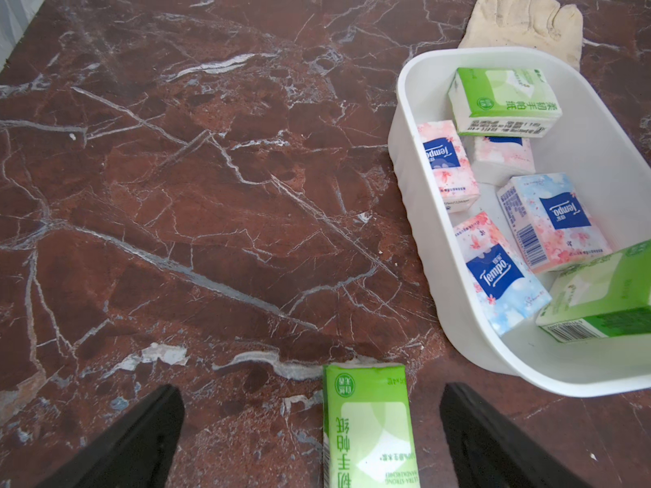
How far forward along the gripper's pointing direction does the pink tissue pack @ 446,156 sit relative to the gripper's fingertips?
~17.2 centimeters.
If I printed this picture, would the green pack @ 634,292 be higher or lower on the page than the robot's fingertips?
Higher.
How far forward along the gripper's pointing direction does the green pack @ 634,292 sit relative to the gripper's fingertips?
~6.1 centimeters.
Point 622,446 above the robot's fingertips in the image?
No.
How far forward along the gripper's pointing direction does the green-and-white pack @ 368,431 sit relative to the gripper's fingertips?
~3.1 centimeters.
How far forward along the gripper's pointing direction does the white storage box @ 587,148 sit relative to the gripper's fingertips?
~17.0 centimeters.
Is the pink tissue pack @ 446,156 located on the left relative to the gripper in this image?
No.
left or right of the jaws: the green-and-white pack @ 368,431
Right.
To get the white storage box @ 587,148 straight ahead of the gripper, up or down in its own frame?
Up.
